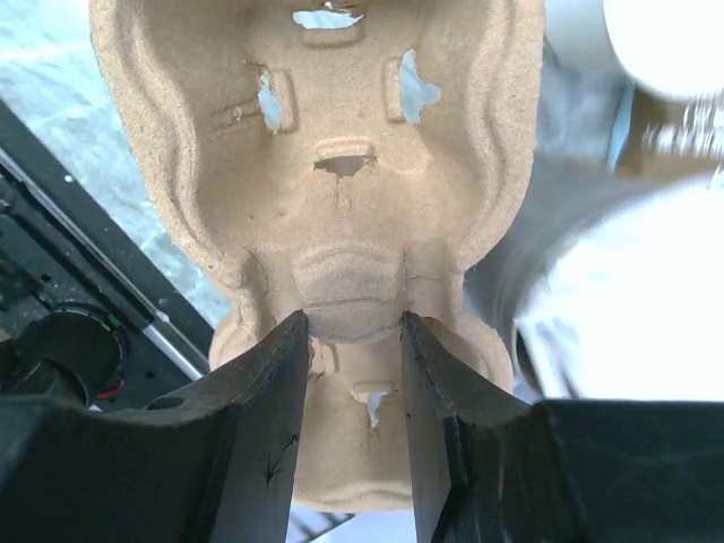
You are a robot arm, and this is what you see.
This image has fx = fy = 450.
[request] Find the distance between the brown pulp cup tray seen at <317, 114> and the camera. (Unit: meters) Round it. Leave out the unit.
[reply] 0.15
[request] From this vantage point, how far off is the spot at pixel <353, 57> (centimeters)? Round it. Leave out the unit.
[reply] 14
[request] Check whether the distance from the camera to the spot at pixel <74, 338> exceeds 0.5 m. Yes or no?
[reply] No.
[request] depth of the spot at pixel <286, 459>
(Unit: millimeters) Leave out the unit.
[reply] 108
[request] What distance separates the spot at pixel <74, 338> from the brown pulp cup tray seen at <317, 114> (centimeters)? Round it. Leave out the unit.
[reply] 24
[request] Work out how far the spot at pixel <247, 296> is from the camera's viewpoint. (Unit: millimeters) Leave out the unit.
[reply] 135
